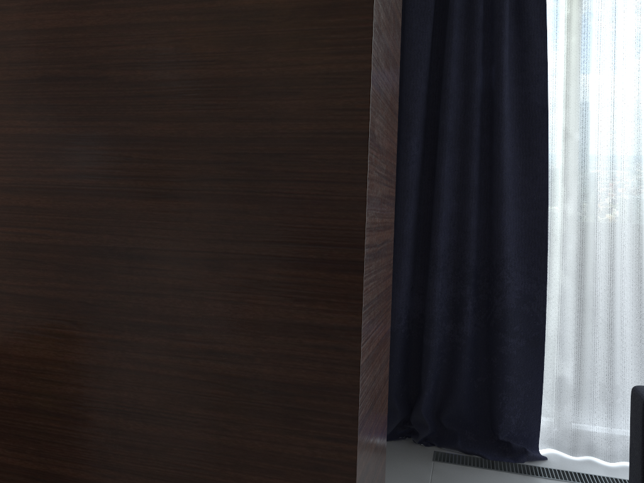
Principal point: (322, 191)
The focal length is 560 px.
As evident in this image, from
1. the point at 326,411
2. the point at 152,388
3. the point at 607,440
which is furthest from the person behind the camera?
the point at 607,440

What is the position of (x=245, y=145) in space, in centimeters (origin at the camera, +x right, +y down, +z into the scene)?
(-17, -11, 127)

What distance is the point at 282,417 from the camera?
122cm

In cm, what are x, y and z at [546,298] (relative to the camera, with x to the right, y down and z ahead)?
(108, 51, 267)

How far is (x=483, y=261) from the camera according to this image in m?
2.74

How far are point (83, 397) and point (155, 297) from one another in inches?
12.4

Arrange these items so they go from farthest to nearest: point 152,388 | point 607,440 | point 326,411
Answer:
point 607,440
point 152,388
point 326,411

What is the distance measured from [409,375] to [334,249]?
1.83 m

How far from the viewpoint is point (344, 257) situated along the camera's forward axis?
120 centimetres

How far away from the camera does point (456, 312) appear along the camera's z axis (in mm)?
2721

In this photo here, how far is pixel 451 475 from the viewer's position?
94.2 inches

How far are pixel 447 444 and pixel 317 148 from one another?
6.67 feet

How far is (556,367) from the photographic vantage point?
2692 millimetres

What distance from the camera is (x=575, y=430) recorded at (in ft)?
8.55

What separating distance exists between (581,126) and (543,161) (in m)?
0.24

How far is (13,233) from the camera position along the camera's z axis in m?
1.43

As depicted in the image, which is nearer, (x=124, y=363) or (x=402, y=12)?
(x=124, y=363)

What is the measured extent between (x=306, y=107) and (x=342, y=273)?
1.23 ft

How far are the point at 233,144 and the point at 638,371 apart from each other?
227 cm

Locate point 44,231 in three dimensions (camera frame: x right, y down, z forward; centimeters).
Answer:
(-70, 10, 140)

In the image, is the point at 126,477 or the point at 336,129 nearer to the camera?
the point at 336,129

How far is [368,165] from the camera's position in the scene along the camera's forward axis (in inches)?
47.1

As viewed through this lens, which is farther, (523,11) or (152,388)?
(523,11)
